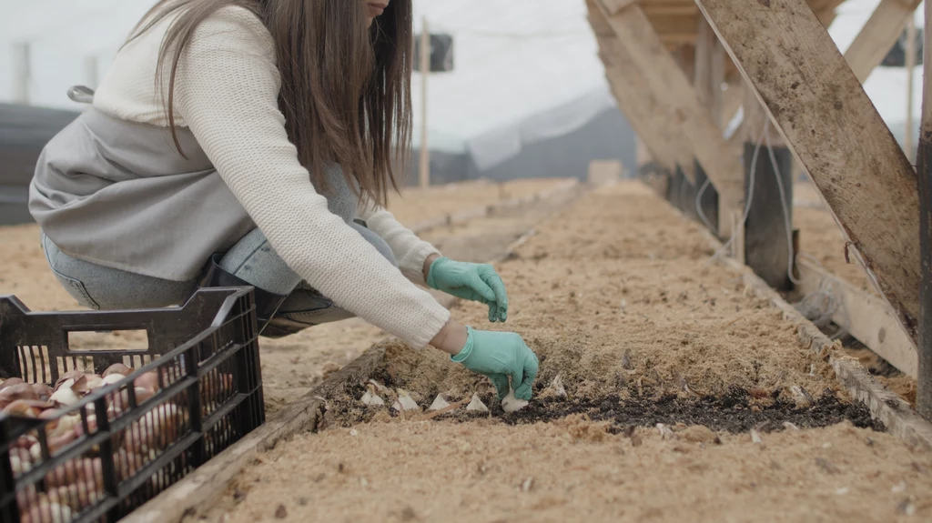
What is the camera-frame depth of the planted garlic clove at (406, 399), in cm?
165.7
